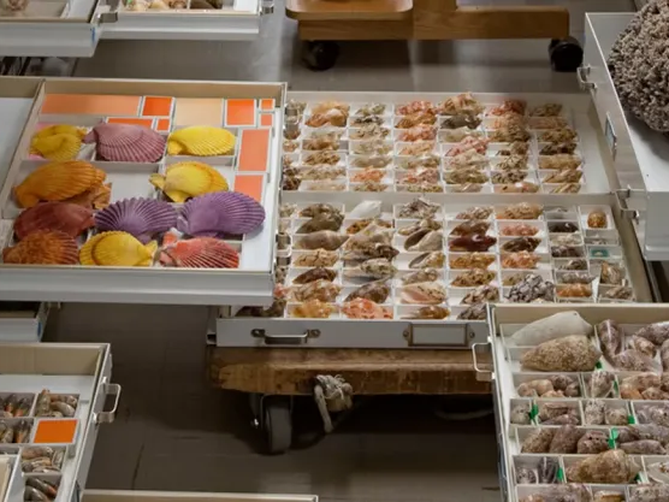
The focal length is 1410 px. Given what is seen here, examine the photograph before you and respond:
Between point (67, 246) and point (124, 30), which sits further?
point (124, 30)

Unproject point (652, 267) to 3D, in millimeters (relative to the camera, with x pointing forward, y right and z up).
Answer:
(4186, 944, -50)

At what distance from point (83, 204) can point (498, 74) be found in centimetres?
261

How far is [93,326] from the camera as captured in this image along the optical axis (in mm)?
4263

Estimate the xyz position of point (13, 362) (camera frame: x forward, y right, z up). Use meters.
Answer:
(3.13, -0.71, -0.25)

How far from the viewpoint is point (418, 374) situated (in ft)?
11.7

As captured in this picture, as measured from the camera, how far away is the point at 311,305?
3.70 metres

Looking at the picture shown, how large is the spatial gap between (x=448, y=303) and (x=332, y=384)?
0.42 meters

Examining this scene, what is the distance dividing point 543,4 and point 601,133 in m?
1.97

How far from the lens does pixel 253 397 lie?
3720 millimetres

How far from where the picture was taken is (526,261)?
3904mm

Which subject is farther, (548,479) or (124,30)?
(124,30)

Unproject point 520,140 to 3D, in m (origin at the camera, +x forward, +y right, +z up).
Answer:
(4.52, 0.60, 0.35)

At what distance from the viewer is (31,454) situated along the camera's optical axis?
2842 millimetres

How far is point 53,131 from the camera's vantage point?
13.2 feet

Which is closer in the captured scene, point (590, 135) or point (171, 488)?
point (171, 488)

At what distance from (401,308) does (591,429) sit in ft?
3.51

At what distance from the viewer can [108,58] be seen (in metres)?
6.01

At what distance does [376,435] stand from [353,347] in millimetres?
326

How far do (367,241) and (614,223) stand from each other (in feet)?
2.40

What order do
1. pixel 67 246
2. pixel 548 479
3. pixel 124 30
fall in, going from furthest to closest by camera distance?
pixel 124 30 → pixel 67 246 → pixel 548 479

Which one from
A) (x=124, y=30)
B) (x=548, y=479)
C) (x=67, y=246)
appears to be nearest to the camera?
(x=548, y=479)

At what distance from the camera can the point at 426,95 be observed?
481 centimetres
